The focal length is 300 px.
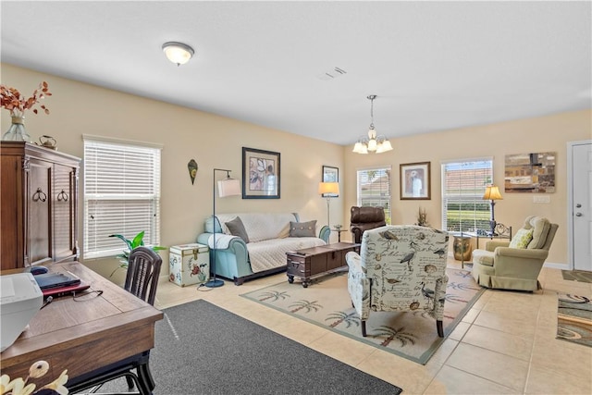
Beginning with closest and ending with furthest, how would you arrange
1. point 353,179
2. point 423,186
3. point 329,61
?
point 329,61
point 423,186
point 353,179

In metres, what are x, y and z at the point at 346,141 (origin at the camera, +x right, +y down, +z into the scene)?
(1.22, -1.36, 7.16)

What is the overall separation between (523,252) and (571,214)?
81.4 inches

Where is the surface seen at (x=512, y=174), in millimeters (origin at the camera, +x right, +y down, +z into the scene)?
(3886, -414, 5309)

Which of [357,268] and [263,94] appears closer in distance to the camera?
[357,268]

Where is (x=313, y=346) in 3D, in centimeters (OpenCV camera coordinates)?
(14, 123, 245)

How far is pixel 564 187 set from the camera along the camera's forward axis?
4887mm

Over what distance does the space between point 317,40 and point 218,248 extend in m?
2.98

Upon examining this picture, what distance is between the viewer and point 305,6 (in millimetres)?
2146

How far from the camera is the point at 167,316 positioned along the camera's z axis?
10.0 feet

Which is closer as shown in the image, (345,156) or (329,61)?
(329,61)

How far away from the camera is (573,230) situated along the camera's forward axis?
4824 millimetres

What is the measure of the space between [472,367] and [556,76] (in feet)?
11.0

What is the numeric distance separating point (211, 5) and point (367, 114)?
10.8 ft

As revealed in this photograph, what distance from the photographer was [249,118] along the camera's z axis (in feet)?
17.1

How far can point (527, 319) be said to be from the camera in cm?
292

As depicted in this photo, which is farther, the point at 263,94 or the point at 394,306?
the point at 263,94

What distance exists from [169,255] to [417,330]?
338 cm

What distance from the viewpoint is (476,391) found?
73.6 inches

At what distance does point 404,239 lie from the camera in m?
2.45

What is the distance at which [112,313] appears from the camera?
115cm

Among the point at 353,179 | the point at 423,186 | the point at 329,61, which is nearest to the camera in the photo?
the point at 329,61

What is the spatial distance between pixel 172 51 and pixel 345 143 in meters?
5.41
